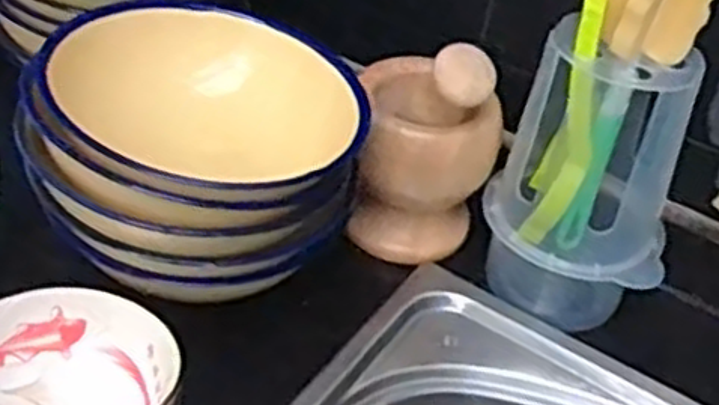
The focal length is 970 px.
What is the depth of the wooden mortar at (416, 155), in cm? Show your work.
Endpoints: (448, 44), (428, 263)
Actual size ≈ 14.6 cm
Size in the image = √((448 - 428)² + (263 - 44)²) = 220 px
Depth = focal length × actual size / size in the image = 970 × 14.6 / 220 = 64.4 cm
